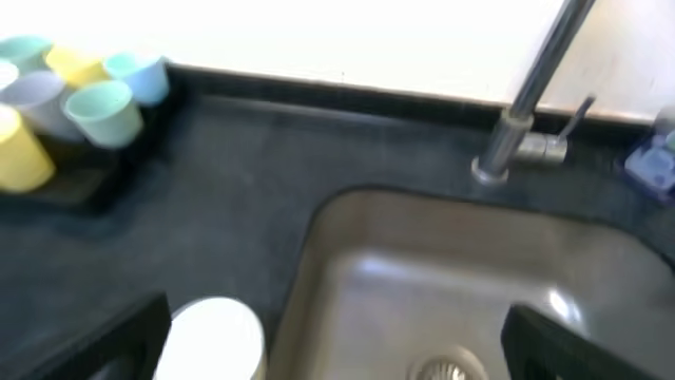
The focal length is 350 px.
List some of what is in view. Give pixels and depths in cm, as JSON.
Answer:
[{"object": "cup", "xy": [211, 338], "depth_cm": 24.3}]

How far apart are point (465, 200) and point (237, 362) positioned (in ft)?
1.066

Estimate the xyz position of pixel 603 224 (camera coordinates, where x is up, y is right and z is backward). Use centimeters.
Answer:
(-3.8, 33.1, -42.3)

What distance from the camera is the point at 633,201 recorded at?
1.446ft

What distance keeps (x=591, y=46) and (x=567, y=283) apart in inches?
11.34

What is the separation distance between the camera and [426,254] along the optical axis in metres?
0.418

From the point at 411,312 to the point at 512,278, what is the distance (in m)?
0.131

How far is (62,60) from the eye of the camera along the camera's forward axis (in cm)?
47.5

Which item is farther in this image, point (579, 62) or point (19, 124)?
point (579, 62)

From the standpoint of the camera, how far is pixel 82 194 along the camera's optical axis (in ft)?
1.280

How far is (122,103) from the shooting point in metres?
0.421

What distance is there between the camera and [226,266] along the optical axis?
0.376 meters

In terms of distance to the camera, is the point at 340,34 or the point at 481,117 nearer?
the point at 340,34

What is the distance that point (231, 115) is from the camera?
53.0 centimetres

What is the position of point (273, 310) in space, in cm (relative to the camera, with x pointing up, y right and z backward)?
(-11.7, -6.2, -34.5)

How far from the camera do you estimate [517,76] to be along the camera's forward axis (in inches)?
18.06

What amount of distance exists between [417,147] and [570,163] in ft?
0.703

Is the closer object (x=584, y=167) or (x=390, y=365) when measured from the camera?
(x=390, y=365)
